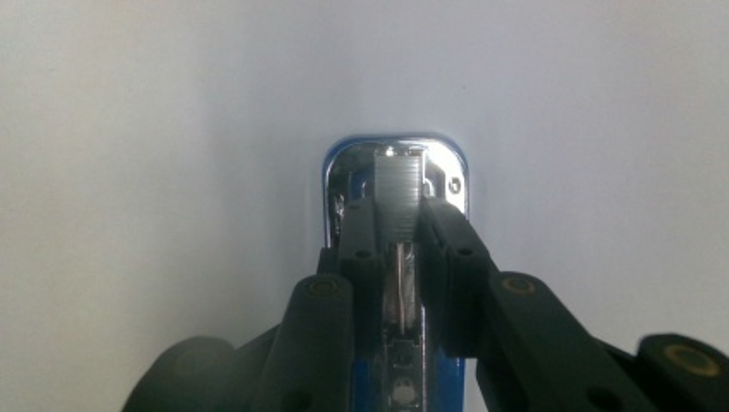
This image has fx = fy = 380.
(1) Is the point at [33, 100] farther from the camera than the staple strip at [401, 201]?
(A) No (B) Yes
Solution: (B)
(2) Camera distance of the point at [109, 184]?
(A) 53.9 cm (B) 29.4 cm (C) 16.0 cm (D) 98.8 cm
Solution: (C)
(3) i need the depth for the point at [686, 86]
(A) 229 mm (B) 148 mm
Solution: (B)
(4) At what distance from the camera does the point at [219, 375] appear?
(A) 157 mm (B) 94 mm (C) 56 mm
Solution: (C)
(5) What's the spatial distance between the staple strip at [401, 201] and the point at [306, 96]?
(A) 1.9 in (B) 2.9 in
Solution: (B)
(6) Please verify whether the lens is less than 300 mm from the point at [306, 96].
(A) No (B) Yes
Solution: (B)
